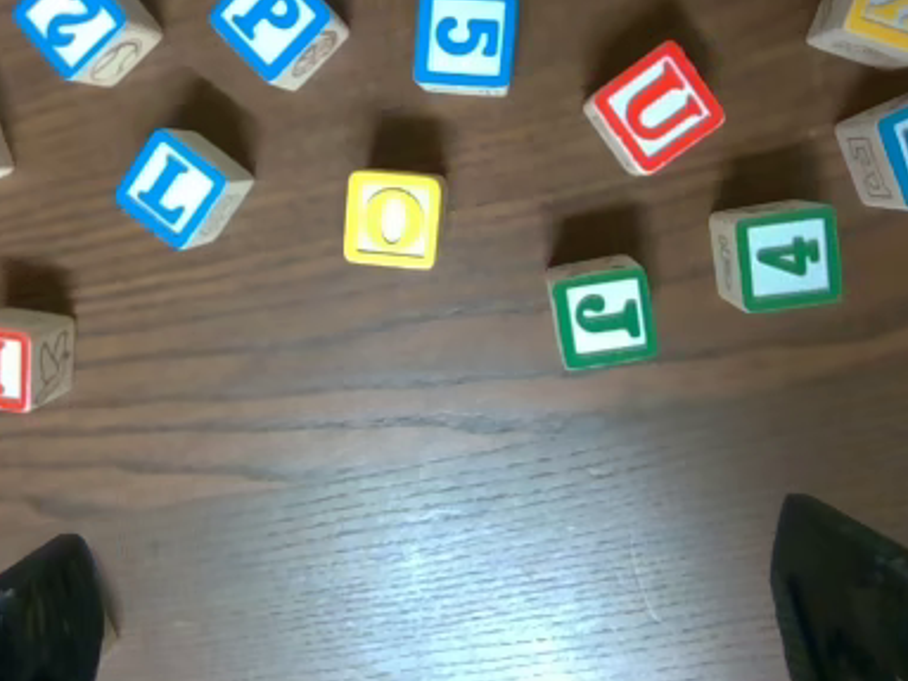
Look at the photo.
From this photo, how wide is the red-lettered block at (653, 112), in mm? I'd put it at 33 millimetres.
